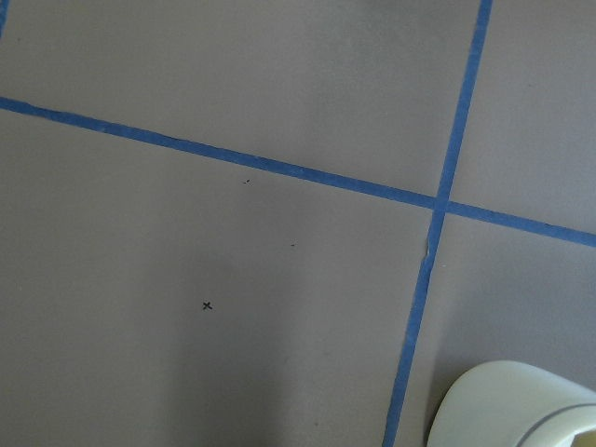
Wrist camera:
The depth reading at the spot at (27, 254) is 0.359 m.
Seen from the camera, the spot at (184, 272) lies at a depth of 0.356 m.
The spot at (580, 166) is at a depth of 0.355 m.
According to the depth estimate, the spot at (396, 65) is 0.363 m from the camera.
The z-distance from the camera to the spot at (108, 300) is 0.356 m.
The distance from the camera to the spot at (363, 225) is 0.355 m.
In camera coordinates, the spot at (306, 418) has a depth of 0.348 m.
